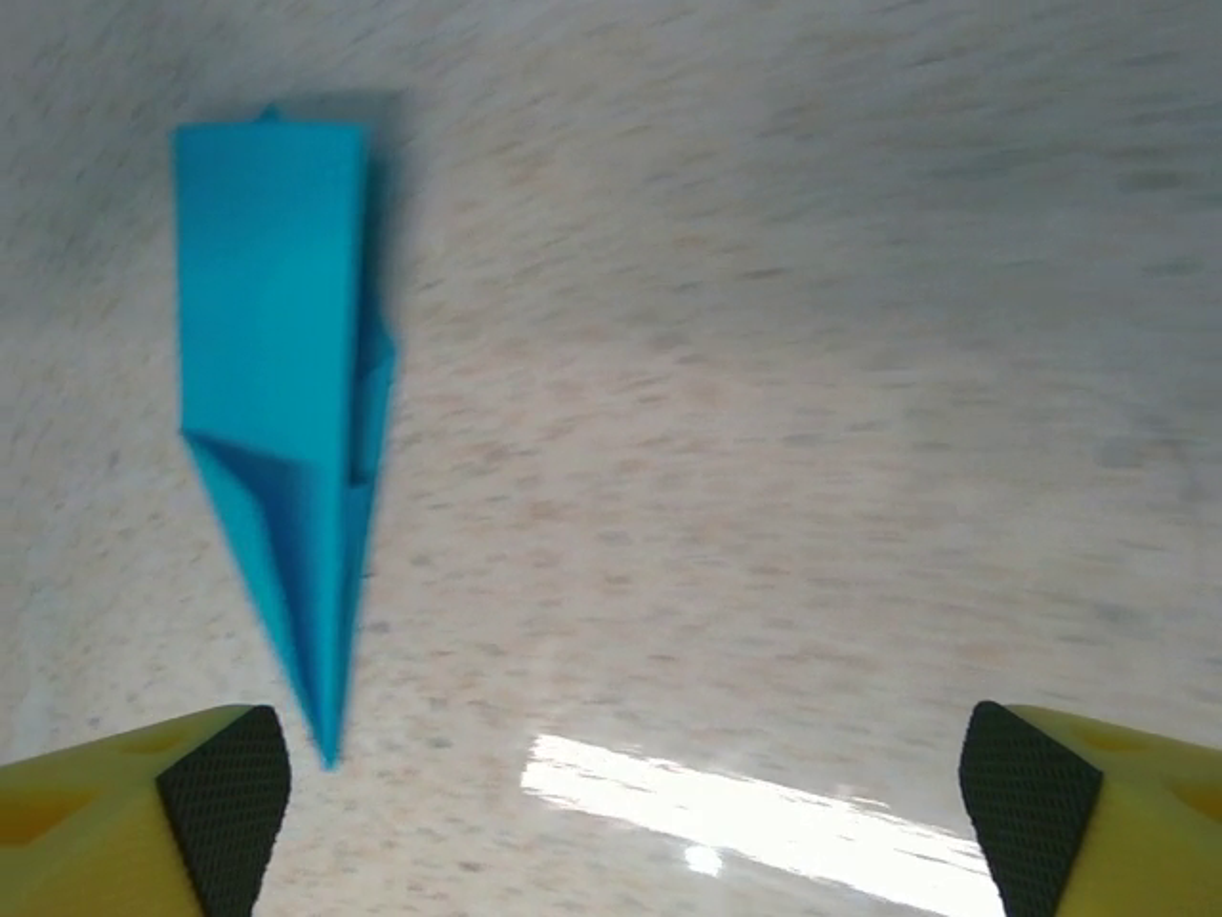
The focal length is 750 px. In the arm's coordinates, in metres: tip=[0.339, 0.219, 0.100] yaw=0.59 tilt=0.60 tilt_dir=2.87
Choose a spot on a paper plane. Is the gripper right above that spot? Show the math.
Paper plane: at (287, 344)
Going straight down, the gripper lands at: (781, 606)
Error right in the picture ≈ -0.142 m
Error up in the picture ≈ 0.070 m
Picture right, in the arm's axes = (cos(yaw), sin(yaw)) = (cos(0.59), sin(0.59)) = (0.831, 0.556)
Picture up, in the arm's axes = (-sin(yaw), cos(yaw)) = (-0.556, 0.831)
Move = error right × picture right + error up × picture up = -0.142 × (0.831, 0.556) + 0.070 × (-0.556, 0.831) = (-0.157, -0.021) m
New position = tip + move = (0.339, 0.219) + (-0.157, -0.021) = (0.182, 0.198) m
Distance to move = √((-0.157)² + (-0.021)²) = 0.158 m
Lined up (within 0.02 m)? 0.158 ≥ 0.02, so no
